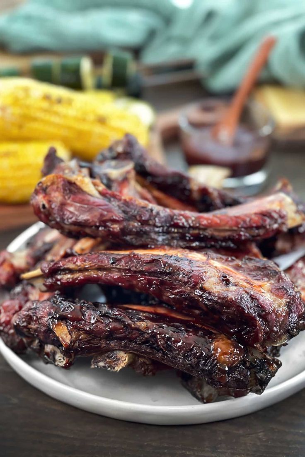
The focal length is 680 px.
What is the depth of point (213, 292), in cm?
38.1
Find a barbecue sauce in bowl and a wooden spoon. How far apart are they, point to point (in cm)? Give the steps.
Barbecue sauce in bowl: pixel (218, 152), depth ≈ 62.0 cm
Wooden spoon: pixel (242, 95), depth ≈ 63.6 cm
Difference in the image plane ≈ 6.0 cm
Depth difference = 63.6 − 62.0 = 1.6 cm
Total distance = √(difference in the image plane² + depth difference²) = √(6.0² + 1.6²) = 6.2 cm
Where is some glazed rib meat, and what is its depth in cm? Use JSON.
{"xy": [146, 342], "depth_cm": 39.1}
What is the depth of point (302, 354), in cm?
41.2
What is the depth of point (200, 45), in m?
0.766
